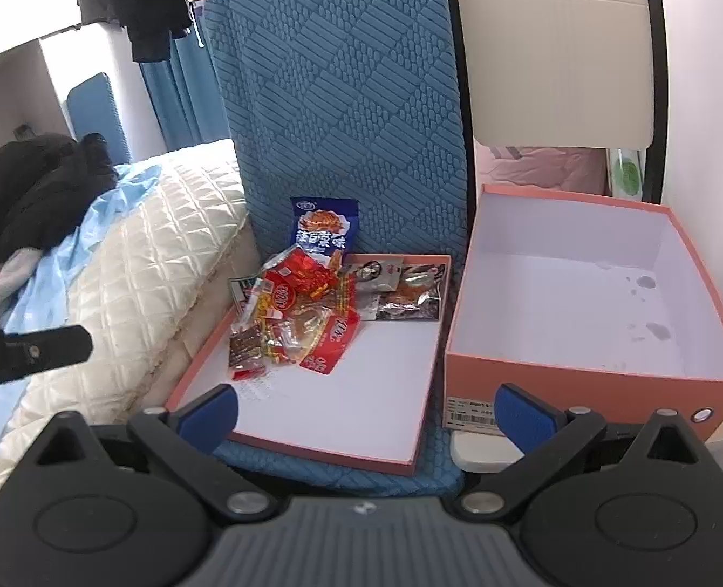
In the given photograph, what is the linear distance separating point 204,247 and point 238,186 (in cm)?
17.1

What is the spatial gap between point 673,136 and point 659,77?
0.35 metres

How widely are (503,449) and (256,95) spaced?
56.8 centimetres

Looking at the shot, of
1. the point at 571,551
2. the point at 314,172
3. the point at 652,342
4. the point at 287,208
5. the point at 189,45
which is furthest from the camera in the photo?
the point at 189,45

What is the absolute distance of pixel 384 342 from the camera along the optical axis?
0.50 metres

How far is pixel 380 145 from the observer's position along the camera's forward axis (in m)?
0.54

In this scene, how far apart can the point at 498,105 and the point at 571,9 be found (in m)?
0.20

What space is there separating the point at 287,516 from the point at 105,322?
46.9cm

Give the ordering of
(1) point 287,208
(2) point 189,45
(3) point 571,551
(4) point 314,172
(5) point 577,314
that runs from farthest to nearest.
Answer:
(2) point 189,45
(1) point 287,208
(4) point 314,172
(5) point 577,314
(3) point 571,551

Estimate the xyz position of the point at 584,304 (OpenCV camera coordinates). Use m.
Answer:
(0.301, 0.015, 0.481)

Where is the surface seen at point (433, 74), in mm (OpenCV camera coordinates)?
(95, -290, 466)

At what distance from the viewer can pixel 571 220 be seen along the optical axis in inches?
20.97

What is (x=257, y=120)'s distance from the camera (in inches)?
21.96

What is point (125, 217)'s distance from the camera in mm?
676

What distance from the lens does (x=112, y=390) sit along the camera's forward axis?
1.199ft

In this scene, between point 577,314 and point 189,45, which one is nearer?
point 577,314

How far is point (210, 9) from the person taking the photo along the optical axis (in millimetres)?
460

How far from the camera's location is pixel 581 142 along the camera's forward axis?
50.7cm

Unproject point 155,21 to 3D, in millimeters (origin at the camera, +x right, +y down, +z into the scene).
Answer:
(-826, -1080, 1157)

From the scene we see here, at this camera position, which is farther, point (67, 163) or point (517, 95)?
point (67, 163)

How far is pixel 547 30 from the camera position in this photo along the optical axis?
430 mm

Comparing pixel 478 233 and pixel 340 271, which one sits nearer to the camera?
pixel 478 233

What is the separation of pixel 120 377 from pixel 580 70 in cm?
72.1
